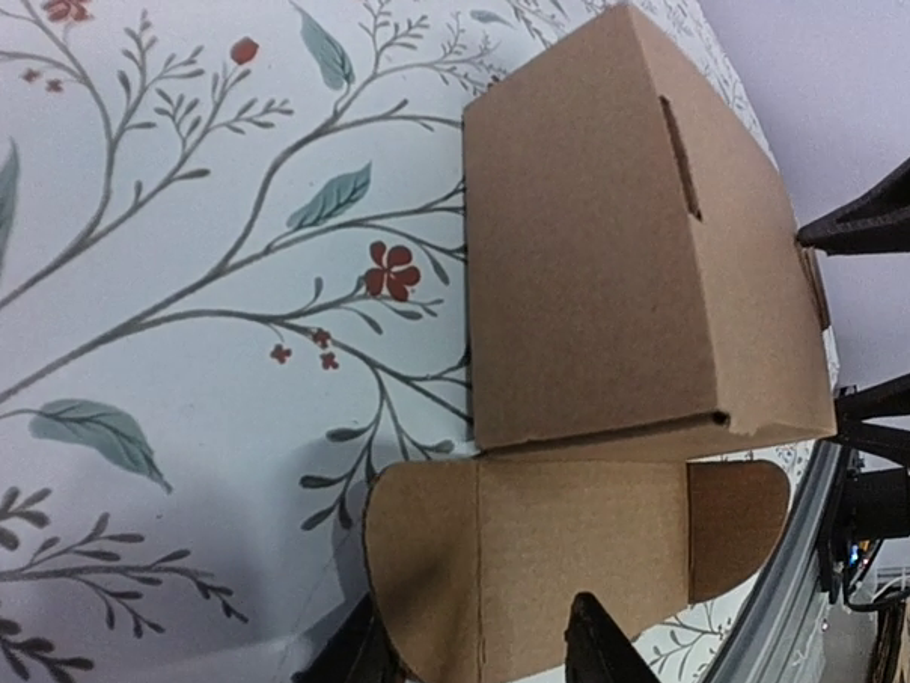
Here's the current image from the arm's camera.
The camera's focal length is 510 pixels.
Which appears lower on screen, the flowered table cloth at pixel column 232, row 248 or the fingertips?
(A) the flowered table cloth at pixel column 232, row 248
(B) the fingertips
B
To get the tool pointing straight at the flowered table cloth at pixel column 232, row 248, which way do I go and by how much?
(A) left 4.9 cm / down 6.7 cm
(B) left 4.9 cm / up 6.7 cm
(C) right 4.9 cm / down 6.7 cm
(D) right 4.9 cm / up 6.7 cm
B
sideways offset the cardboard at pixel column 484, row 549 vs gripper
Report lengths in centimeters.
Right 0.1 cm
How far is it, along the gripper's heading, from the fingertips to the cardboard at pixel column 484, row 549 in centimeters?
2.0 cm
